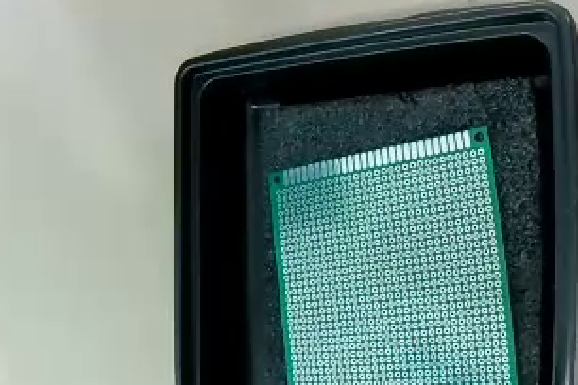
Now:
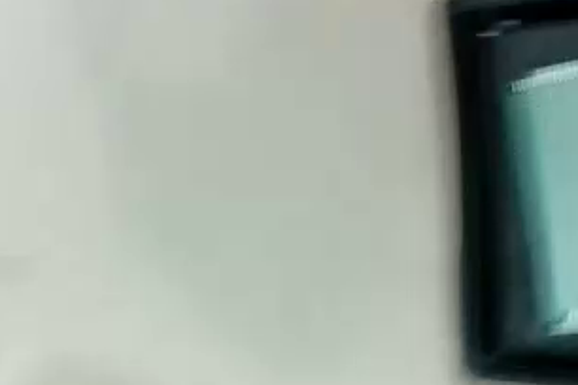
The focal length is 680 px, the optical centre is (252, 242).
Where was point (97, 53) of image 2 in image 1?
out of view
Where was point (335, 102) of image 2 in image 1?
[91, 190]
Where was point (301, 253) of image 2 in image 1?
[55, 367]
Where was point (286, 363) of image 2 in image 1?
out of view
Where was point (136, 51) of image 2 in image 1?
out of view
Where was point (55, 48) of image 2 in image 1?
out of view
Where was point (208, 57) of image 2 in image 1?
out of view
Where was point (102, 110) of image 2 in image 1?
out of view
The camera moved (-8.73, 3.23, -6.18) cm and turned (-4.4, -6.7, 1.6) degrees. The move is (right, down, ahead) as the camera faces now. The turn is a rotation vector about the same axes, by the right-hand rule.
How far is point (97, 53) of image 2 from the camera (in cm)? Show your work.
Same point in image 1: out of view, so can't triangulate
Depth by eye: about 50.7 cm
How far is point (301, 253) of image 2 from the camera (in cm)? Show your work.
Same point in image 1: (55, 367)
Lens distortion: too large to triangulate
Depth by eye: about 40.3 cm
